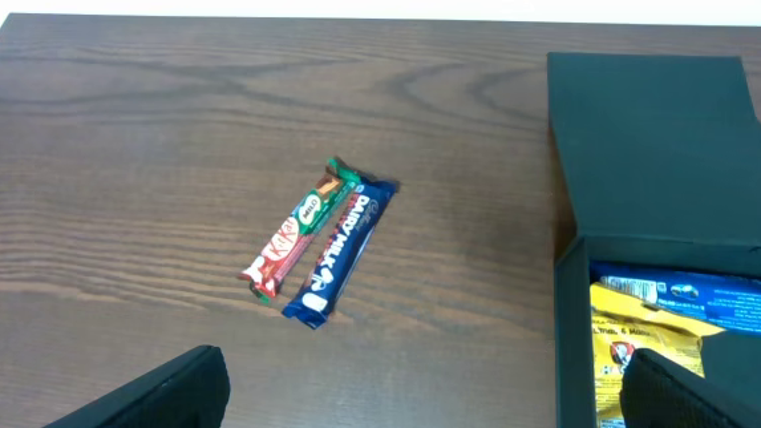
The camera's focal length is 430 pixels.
After rotating the image 180 degrees, does the blue packet at 749,305 appear to the left of the KitKat bar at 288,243?
Answer: yes
From the camera's view, which side of the KitKat bar faces away from the blue packet at 749,305, right or left, so a sideways reach there won't hit the blue packet at 749,305?
Answer: left
